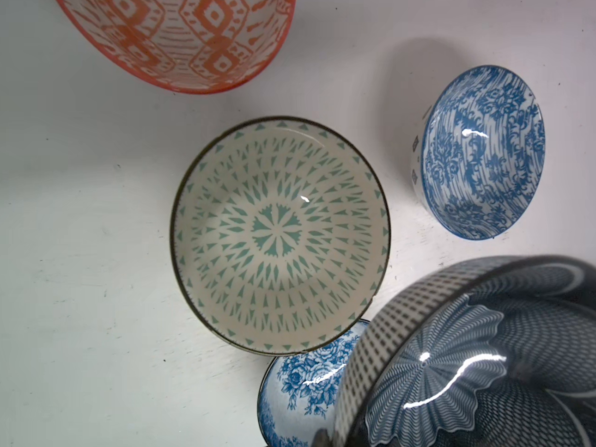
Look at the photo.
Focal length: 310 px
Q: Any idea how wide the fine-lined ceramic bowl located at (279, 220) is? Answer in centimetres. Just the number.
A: 11.3
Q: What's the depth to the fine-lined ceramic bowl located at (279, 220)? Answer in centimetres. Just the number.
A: 20.7
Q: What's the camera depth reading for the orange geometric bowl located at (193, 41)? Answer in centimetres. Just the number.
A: 19.7
